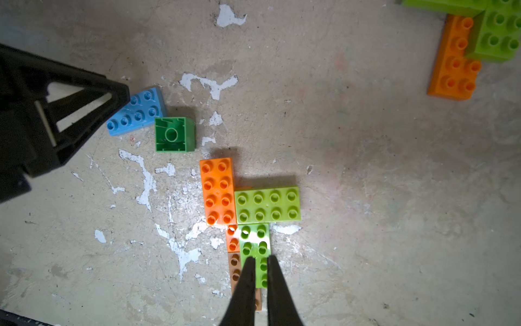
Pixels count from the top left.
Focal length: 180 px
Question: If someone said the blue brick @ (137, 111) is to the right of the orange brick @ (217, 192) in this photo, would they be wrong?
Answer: Yes

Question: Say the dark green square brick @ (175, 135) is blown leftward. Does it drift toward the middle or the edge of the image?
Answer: The edge

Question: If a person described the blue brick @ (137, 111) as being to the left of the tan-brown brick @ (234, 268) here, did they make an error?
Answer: No

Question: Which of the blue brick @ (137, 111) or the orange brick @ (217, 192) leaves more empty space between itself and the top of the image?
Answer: The orange brick

